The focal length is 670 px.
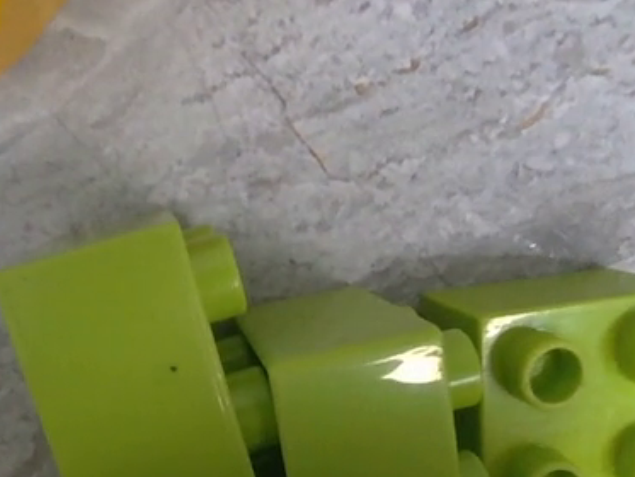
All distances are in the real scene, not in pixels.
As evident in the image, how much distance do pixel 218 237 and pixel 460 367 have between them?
0.033m

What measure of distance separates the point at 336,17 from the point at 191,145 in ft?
0.089

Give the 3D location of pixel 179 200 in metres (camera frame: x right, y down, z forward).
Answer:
(-0.020, -0.005, 0.095)

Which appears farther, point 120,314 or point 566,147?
point 566,147

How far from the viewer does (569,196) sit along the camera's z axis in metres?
0.109

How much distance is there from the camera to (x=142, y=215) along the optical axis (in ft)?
0.307

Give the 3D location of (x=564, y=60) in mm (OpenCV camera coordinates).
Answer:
(36, -26, 107)

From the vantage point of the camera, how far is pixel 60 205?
3.57 inches

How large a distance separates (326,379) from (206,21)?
5.3 cm

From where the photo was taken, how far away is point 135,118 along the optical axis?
3.64 inches

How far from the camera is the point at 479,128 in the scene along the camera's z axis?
10.5 centimetres

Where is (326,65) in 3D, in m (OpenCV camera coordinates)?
(0.001, -0.024, 0.098)

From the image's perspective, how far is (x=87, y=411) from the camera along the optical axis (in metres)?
0.063

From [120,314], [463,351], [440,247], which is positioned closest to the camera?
[120,314]

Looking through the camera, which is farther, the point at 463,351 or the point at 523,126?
the point at 523,126

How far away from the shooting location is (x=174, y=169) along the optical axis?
94mm

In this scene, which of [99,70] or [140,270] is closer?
[140,270]

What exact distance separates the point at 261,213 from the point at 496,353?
0.038 metres

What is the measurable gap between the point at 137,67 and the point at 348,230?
0.124 ft

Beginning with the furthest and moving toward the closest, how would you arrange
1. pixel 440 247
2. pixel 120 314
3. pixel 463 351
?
pixel 440 247, pixel 463 351, pixel 120 314

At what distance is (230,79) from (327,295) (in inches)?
1.32

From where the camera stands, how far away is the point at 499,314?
0.089m

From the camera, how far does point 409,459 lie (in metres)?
0.074
